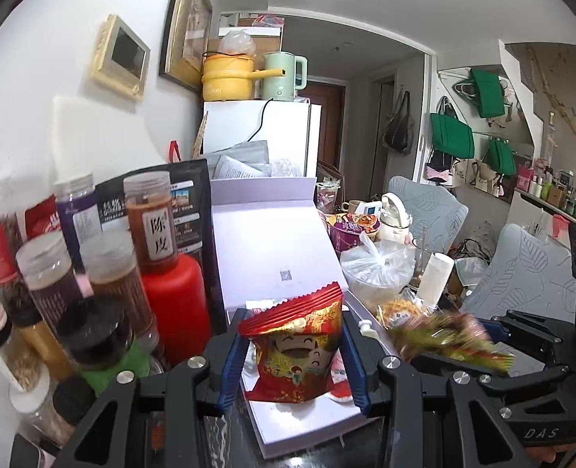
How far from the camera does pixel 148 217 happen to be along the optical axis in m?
0.242

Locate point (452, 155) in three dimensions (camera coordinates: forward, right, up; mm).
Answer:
(1594, 1325, 665)

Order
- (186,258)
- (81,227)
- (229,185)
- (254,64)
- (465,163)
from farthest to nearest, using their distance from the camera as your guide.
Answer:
(465,163) > (254,64) > (229,185) > (186,258) > (81,227)

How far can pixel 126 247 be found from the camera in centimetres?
19.5

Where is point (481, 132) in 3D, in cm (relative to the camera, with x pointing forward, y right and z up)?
(170.3, 188.3, 104.1)

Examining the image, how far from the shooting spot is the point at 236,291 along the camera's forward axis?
1.250 feet

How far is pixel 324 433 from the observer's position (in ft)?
0.671

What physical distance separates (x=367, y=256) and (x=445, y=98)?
6.694 feet

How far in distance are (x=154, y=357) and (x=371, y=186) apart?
329.2 centimetres

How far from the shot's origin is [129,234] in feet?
0.679

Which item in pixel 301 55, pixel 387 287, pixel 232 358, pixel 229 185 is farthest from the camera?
pixel 301 55

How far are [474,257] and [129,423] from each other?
2196mm

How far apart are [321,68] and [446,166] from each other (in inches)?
87.63

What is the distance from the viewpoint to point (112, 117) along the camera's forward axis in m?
0.376

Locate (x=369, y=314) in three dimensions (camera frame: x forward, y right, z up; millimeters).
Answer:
(371, 133, -131)

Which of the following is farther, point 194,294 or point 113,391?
point 194,294

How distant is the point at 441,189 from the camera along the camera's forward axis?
0.785 meters

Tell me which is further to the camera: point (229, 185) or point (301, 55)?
point (301, 55)

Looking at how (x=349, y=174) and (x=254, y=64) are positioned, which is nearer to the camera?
(x=254, y=64)

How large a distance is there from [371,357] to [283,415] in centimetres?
25.7

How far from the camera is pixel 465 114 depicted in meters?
1.642

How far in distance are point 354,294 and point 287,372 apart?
351 millimetres

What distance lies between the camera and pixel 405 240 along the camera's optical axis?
58.2 centimetres
